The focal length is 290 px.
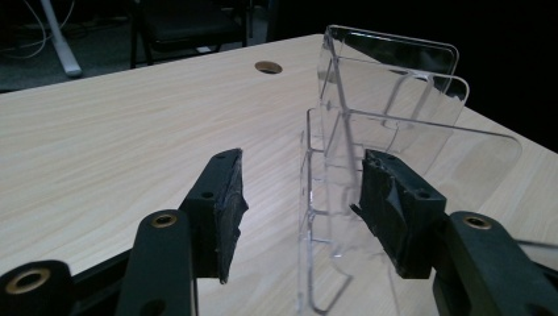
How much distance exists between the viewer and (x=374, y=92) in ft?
0.999

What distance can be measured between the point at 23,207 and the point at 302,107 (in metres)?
0.335

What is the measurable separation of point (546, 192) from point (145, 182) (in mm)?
493

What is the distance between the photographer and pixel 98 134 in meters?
0.319

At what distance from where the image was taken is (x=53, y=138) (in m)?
0.304

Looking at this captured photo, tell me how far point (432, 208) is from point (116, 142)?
32.7 cm

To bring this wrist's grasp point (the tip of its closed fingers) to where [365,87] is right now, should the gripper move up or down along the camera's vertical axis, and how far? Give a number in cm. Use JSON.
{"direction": "up", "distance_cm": 8.3}

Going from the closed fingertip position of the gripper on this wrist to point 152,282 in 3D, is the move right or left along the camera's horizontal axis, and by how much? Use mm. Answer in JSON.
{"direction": "left", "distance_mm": 32}

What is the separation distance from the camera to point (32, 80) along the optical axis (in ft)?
4.350

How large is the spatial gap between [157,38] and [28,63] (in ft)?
2.992

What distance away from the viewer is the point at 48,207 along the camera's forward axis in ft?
0.807

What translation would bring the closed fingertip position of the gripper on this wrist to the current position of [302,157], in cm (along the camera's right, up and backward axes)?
(1.8, 0.9, -23.0)

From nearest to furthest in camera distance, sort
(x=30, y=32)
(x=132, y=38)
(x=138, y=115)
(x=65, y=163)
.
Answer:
(x=65, y=163) → (x=138, y=115) → (x=132, y=38) → (x=30, y=32)

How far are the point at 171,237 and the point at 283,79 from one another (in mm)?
448

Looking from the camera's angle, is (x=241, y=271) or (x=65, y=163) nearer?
(x=241, y=271)

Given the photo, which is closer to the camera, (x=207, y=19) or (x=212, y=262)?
(x=212, y=262)

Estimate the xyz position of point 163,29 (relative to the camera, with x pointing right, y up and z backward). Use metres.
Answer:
(-0.423, 0.472, -1.043)

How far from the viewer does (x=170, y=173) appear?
29.6 cm

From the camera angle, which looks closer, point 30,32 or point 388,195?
point 388,195

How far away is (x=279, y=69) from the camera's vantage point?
510 millimetres

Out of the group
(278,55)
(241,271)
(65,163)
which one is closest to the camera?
(241,271)

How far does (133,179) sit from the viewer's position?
0.282m

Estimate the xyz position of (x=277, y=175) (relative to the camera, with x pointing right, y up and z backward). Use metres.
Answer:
(-0.002, -0.019, -0.317)

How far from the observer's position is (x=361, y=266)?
9.96 inches

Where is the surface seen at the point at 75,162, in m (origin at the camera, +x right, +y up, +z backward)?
(-0.205, -0.004, -0.286)

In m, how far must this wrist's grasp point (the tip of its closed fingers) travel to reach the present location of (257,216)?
0.170

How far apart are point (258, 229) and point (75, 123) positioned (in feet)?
0.815
